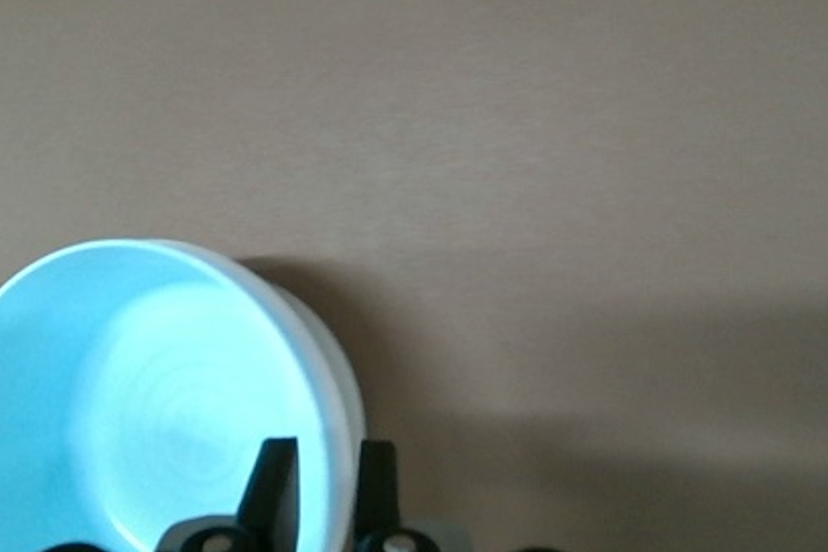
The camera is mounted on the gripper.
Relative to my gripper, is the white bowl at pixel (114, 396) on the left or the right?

left

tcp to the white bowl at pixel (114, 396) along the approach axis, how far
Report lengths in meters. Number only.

0.082

